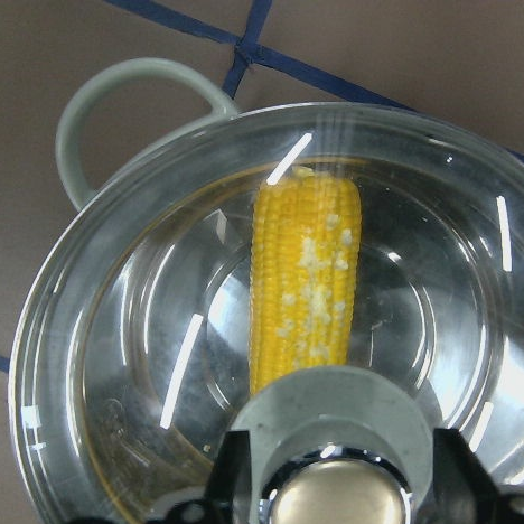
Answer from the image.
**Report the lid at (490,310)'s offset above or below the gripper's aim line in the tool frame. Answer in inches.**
Up: 1.0 in.

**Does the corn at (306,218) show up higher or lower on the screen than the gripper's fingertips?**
Higher.

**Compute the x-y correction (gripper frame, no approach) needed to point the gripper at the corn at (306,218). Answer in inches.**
Left: 0.4 in and up: 2.9 in.

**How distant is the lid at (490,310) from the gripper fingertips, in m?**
0.141 m.

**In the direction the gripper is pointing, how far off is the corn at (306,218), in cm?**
6.9 cm.

